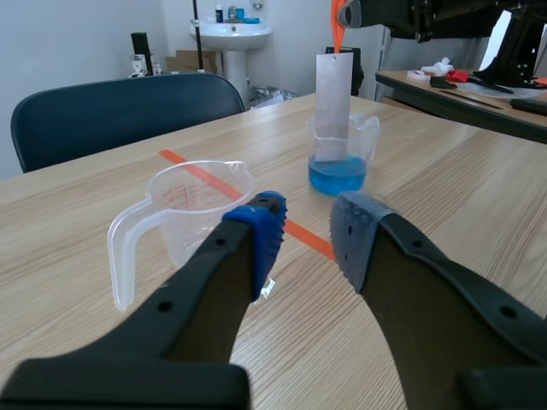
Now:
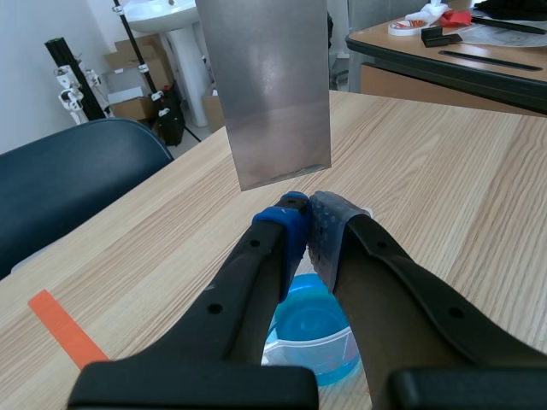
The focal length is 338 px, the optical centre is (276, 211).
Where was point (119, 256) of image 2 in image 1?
[214, 143]
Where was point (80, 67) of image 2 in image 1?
[151, 59]
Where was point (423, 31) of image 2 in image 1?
[432, 77]
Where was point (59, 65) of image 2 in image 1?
[136, 53]
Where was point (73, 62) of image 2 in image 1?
[147, 54]
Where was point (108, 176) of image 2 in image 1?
[201, 110]
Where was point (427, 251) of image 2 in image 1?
[404, 167]
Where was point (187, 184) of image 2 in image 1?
[257, 122]
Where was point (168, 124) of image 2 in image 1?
hidden
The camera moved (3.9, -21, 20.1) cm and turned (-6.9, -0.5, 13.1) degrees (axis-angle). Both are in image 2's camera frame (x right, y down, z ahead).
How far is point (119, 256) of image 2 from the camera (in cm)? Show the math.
Same point in image 1: (214, 143)
Lens distortion: small
Corrected for the turn = (214, 143) rotated by (6.9, 0.5, -13.1) degrees = (196, 116)
Parallax in y = 116 - 256 = -140 px
Pixels from centre = 116 - 211 = -95 px
Depth = (focal length × move down - pixels from centre × move ahead) / parallax = (338 × (-21) - (-95) × 20.1) / (-140) = (-7098 - (-1909.5)) / (-140) = -5188.5 / (-140) = 37.1 cm
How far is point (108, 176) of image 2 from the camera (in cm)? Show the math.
Same point in image 1: (201, 110)
Lens distortion: small
Corrected for the turn = (201, 110) rotated by (6.9, 0.5, -13.1) degrees = (175, 85)
Parallax in y = 85 - 176 = -91 px
Pixels from centre = 85 - 211 = -126 px
Depth = (focal length × move down - pixels from centre × move ahead) / parallax = (338 × (-21) - (-126) × 20.1) / (-91) = (-7098 - (-2532.6)) / (-91) = -4565.4 / (-91) = 50.2 cm
